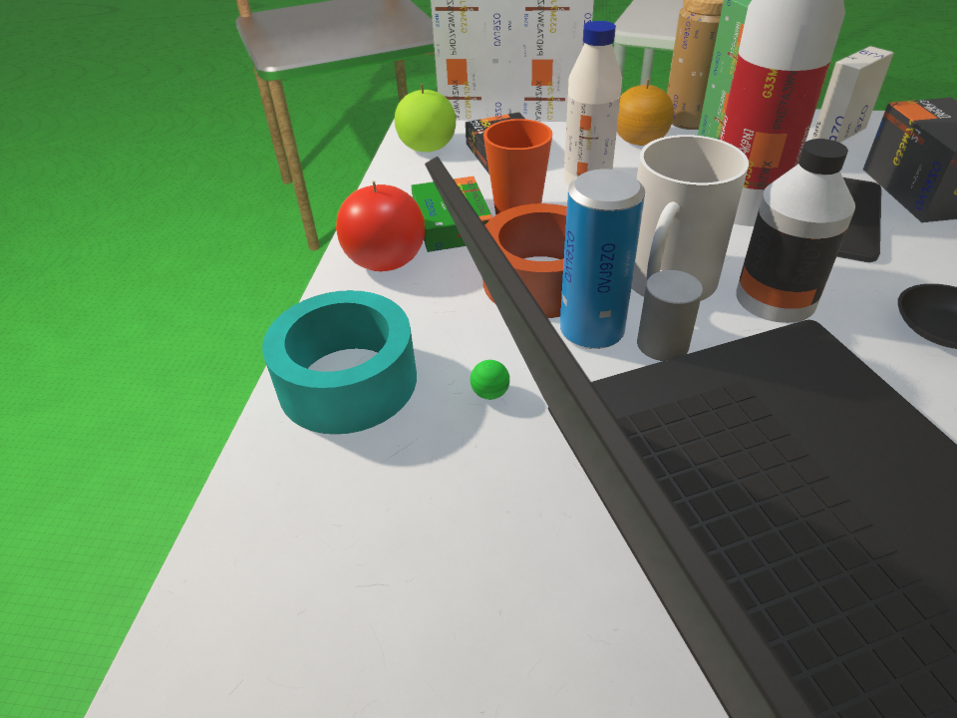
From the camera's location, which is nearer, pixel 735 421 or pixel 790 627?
pixel 790 627

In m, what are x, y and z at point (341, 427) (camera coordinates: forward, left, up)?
(0.488, 0.098, -0.049)

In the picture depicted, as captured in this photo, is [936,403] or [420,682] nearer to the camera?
[420,682]

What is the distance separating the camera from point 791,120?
59.6 cm

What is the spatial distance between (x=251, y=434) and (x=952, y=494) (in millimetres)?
465

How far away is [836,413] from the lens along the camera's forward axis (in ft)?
1.56

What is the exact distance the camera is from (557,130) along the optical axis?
33.03 inches

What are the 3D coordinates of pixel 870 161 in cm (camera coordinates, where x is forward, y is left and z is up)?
(72.6, -41.7, 21.0)

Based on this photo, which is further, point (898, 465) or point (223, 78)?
point (223, 78)

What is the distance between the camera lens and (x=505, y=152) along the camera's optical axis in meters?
0.62

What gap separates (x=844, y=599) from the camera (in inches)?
14.77

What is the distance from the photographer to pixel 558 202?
0.71 meters

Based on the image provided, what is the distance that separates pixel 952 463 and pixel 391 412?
376 millimetres

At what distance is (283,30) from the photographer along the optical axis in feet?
5.29

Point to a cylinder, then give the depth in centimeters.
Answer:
(669, 314), 50.3 centimeters

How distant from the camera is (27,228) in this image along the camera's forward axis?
6.178 feet

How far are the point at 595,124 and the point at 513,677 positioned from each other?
522mm

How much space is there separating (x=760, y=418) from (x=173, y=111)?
98.96 inches
